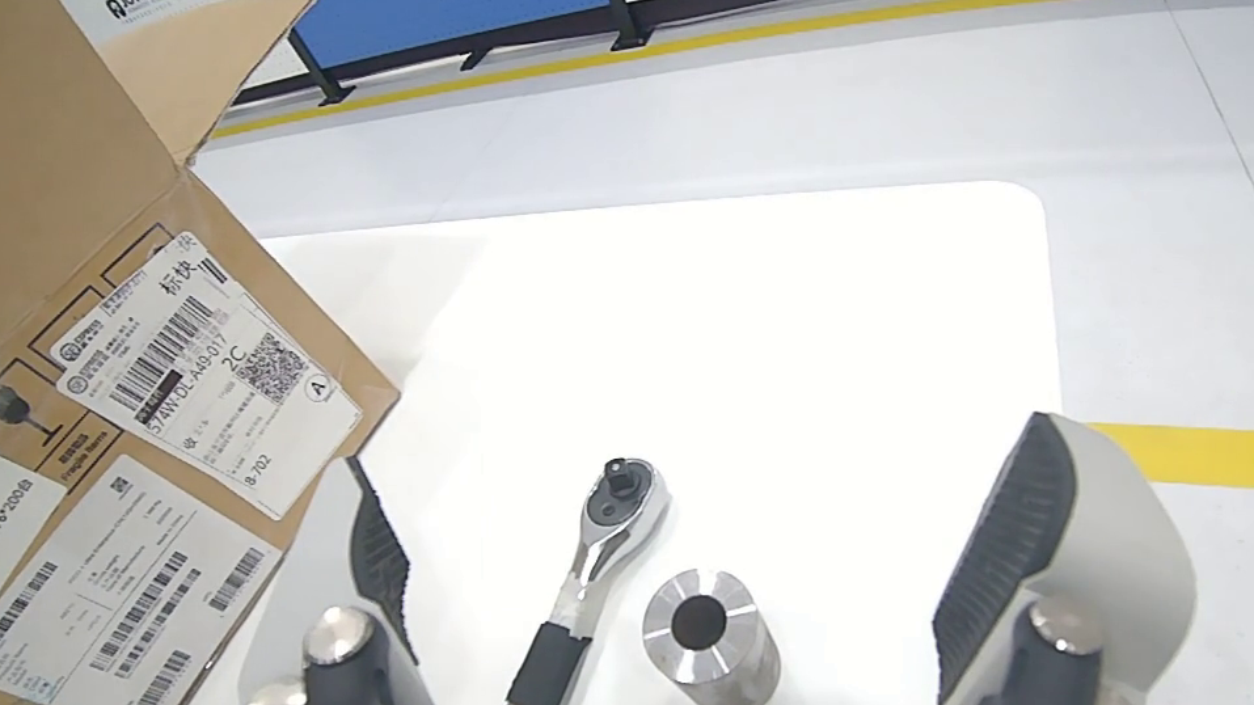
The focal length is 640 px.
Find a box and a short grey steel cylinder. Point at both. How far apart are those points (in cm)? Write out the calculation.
Box: at (123, 402), depth ≈ 25.8 cm
Short grey steel cylinder: at (712, 647), depth ≈ 20.0 cm
Gap across the image ≈ 25.9 cm
Depth gap = 25.8 − 20.0 = 5.8 cm
Total distance = √(gap across the image² + depth gap²) = √(25.9² + 5.8²) = 26.5 cm
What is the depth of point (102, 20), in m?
2.518
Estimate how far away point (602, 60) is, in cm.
223.2
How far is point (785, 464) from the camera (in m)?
0.289
